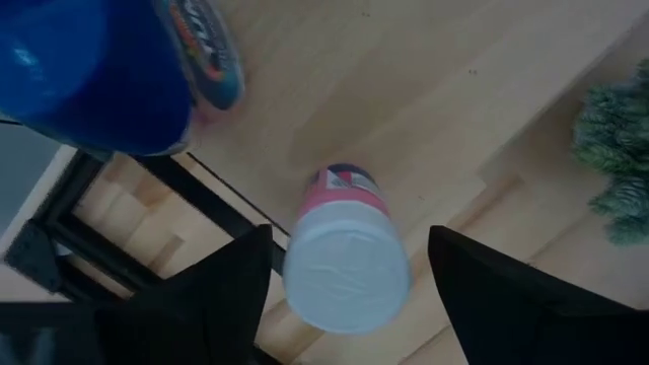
Input: The blue bottle - right of the hand or not?
Output: Nope
Input: What's the gripper-frame vertical offset between the gripper's line and the blue bottle?
Output: Up: 2.0 in
Input: Could you estimate how far the blue bottle is from the camera?
Output: 2.7 in
